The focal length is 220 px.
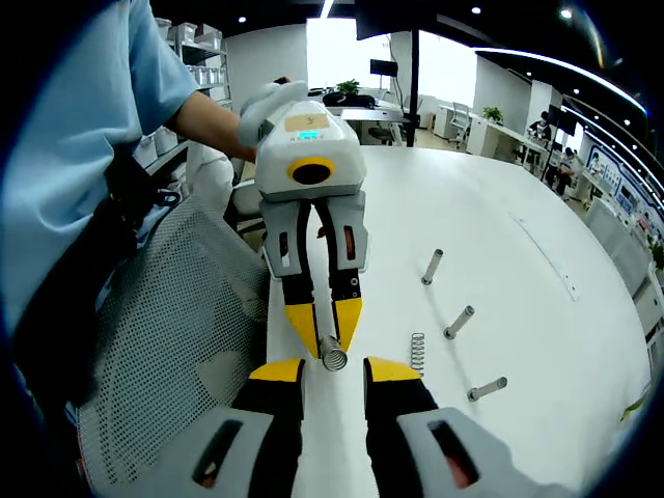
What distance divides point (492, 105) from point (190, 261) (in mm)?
5693

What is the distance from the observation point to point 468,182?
0.540 metres

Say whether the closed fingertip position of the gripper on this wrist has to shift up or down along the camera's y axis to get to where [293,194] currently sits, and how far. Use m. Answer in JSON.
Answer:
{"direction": "up", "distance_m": 0.107}

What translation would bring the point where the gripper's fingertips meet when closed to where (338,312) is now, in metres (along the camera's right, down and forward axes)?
(-0.002, -0.020, 0.034)

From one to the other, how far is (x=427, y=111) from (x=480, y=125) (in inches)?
53.91

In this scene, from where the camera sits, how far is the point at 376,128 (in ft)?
7.360

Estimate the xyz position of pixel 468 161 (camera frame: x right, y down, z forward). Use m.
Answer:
(0.519, -0.374, 0.683)

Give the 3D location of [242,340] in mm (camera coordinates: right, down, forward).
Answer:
(-118, 106, 244)

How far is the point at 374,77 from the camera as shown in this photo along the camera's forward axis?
121.15 inches

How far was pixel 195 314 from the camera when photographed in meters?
0.197

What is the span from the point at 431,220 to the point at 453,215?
0.224ft

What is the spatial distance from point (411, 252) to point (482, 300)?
137 millimetres

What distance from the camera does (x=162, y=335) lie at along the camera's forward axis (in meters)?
0.150

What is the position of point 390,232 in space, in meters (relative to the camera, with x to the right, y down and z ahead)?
(0.094, -0.041, 0.367)

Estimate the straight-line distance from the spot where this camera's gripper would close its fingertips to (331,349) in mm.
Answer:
9

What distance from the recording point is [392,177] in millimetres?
522

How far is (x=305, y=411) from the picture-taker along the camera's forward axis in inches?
6.98

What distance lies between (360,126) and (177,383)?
2.972 metres

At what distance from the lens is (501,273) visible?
0.296 m

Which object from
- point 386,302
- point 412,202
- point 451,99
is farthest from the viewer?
point 451,99

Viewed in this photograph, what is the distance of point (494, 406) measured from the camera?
0.157 m

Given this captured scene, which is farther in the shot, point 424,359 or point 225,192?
point 225,192

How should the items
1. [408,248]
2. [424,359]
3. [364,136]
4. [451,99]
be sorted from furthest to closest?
1. [451,99]
2. [364,136]
3. [408,248]
4. [424,359]

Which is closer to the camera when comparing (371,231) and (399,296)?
(399,296)

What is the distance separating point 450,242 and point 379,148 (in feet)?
1.636

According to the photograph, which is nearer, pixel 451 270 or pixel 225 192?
pixel 451 270

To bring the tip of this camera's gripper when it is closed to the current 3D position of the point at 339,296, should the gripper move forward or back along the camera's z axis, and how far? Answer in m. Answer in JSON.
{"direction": "forward", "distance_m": 0.035}
